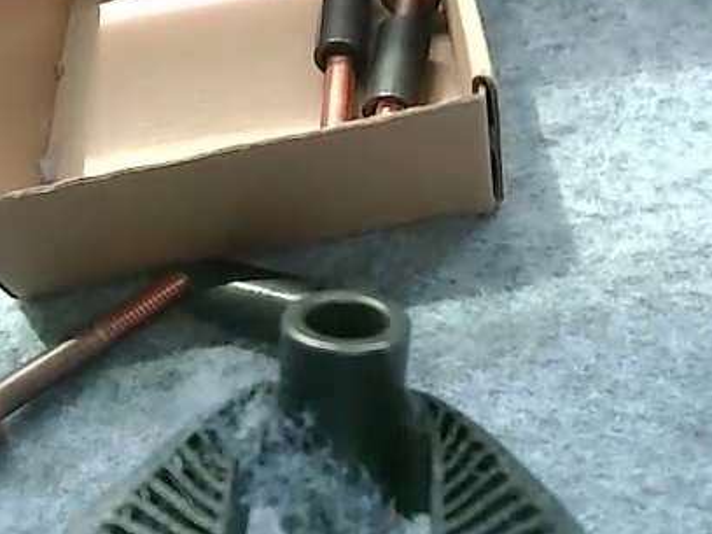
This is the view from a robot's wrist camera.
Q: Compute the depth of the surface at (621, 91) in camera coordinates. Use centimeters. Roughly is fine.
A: approximately 24 cm
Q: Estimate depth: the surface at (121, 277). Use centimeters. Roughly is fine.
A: approximately 24 cm
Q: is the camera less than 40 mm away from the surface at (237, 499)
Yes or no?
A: no
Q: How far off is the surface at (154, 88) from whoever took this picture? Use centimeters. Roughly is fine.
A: approximately 28 cm
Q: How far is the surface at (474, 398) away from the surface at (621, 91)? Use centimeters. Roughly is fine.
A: approximately 11 cm
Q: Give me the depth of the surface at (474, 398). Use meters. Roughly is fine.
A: approximately 0.20 m
